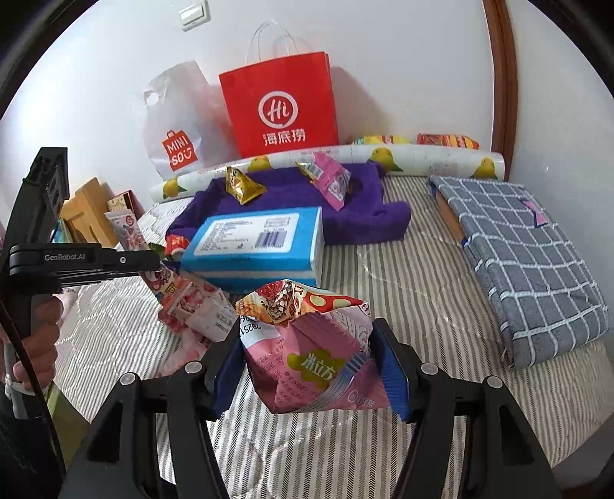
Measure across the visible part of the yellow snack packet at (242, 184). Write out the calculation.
Physical span ≈ 4.7 cm
Edge pixels: (234, 197), (248, 176)
Apparent span = √((248 - 234)² + (197 - 176)²) = 25 px
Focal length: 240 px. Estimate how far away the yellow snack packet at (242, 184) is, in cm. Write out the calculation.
Depth = focal length · physical span / apparent span = 240 · 4.7 / 25 = 45.1 cm
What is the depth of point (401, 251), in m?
0.284
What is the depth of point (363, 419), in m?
0.151
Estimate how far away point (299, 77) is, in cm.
36.3
